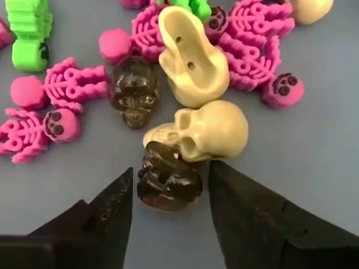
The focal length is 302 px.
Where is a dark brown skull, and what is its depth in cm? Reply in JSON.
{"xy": [167, 185], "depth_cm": 9.5}
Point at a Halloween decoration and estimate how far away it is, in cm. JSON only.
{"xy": [114, 74], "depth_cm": 10.3}
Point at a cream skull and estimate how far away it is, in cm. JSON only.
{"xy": [202, 130], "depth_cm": 9.4}
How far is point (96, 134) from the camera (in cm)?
11.2
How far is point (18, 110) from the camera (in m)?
0.10
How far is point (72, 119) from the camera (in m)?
0.10
